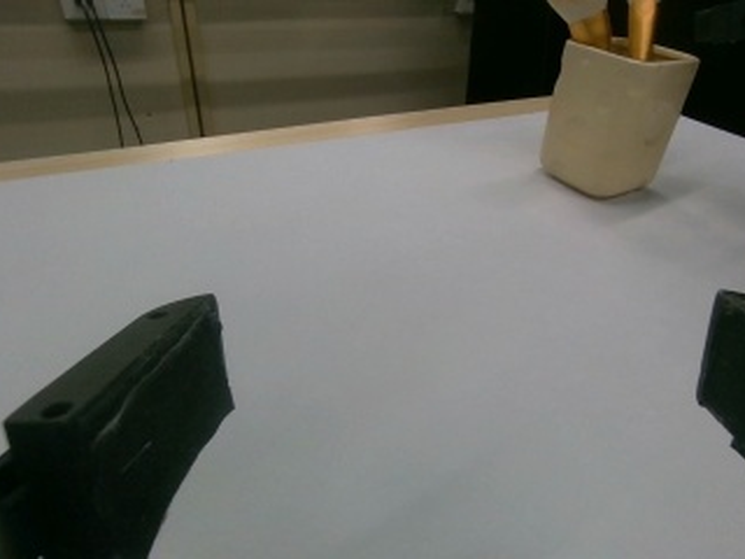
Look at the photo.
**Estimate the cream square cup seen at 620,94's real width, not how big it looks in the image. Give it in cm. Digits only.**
9.8

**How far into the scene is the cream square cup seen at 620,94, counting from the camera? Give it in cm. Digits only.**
36.5

